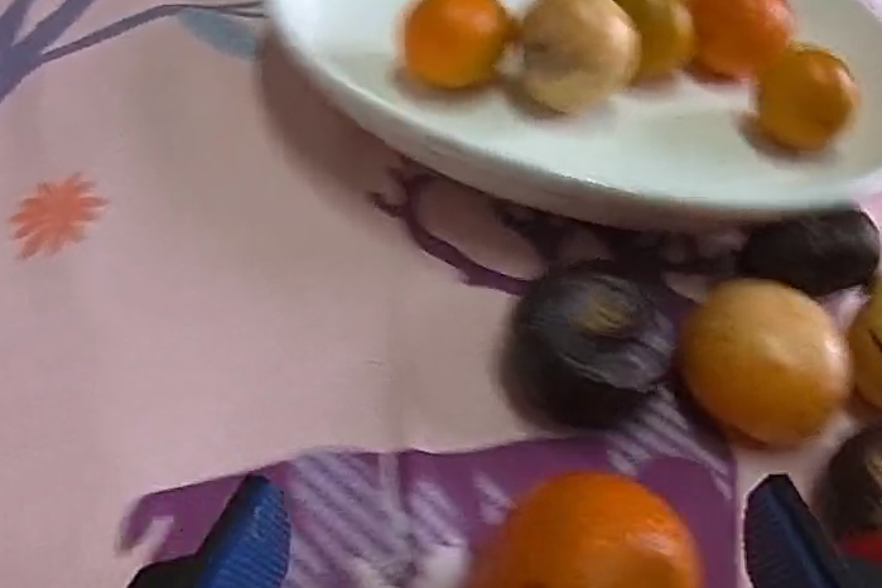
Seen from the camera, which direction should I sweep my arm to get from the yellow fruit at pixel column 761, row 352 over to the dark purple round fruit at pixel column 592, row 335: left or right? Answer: left
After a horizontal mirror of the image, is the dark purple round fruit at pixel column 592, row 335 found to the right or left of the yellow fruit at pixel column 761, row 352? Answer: right
